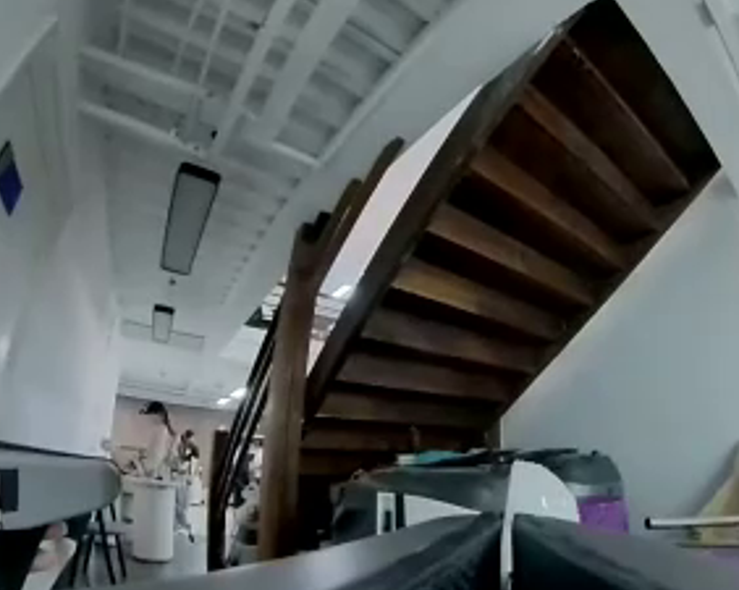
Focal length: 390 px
Which one is farther, camera-wise: pixel [189, 344] or pixel [281, 376]?

Pixel [189, 344].

Which is nearer in depth, pixel [399, 447] or pixel [242, 313]?

Pixel [399, 447].

Has pixel [698, 276] got more than 400 centimetres of space between it and the camera? True or false?

False.

Quick one: depth of pixel [499, 394]? Use centimeters. Roughly is fine. Say it as you would aloud.

Two hundred twenty-six centimetres.

What is the depth value of pixel [528, 279]? Use centimeters. Roughly is fine. Say it as you would aloud.

One hundred seventy-two centimetres.

